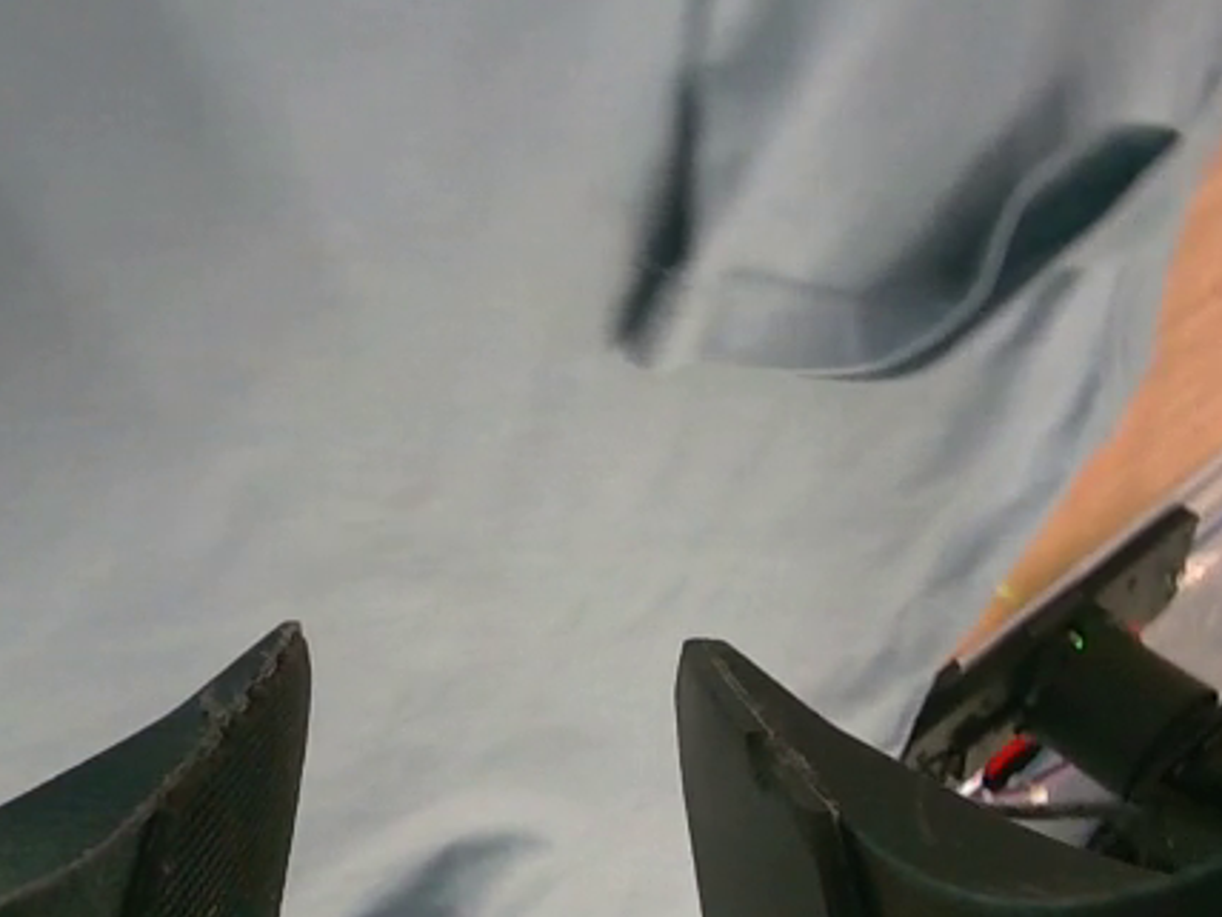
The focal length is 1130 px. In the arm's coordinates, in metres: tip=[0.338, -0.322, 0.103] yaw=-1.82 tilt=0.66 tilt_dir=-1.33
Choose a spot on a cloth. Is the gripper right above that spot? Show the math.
Cloth: at (518, 249)
Going straight down, the gripper lands at: (243, 388)
Gap right in the image ≈ 0.060 m
Gap up in the image ≈ 0.014 m
Image right, in the arm's axes = (cos(yaw), sin(yaw)) = (cos(-1.82), sin(-1.82)) = (-0.247, -0.969)
Image up, in the arm's axes = (-sin(yaw), cos(yaw)) = (0.969, -0.247)
Move = gap right × image right + gap up × image up = 0.060 × (-0.247, -0.969) + 0.014 × (0.969, -0.247) = (-0.001, -0.062) m
New position = tip + move = (0.338, -0.322) + (-0.001, -0.062) = (0.337, -0.384) m
Distance to move = √((-0.001)² + (-0.062)²) = 0.062 m
Lined up (within 0.02 m)? 0.062 ≥ 0.02, so no
